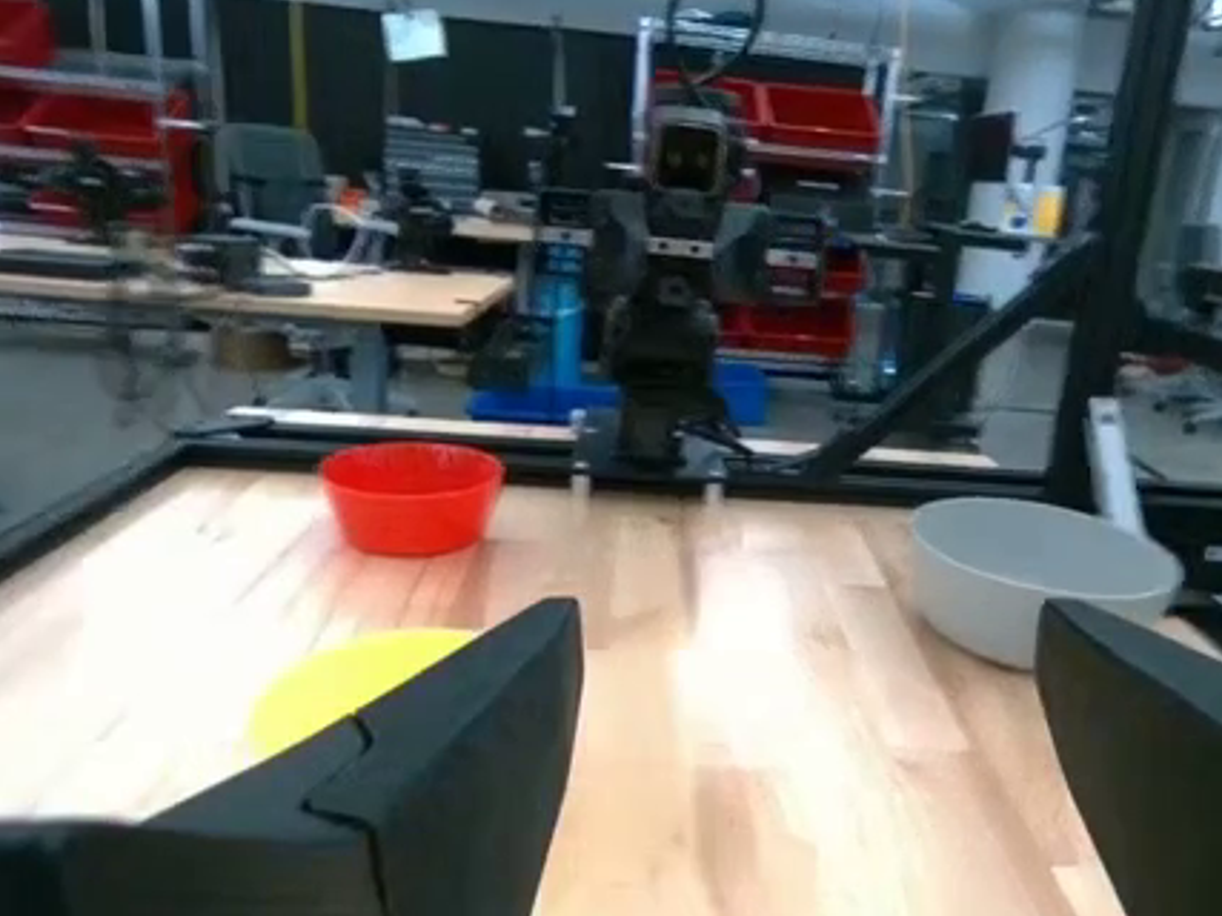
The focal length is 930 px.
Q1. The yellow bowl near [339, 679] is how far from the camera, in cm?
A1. approximately 37.6 centimeters

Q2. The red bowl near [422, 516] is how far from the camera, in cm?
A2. approximately 57.2 centimeters

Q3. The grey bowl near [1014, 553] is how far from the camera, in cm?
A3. approximately 63.6 centimeters

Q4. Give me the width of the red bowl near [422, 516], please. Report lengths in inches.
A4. approximately 4.0 inches

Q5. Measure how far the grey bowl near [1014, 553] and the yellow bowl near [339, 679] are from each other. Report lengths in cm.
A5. approximately 44.1 centimeters

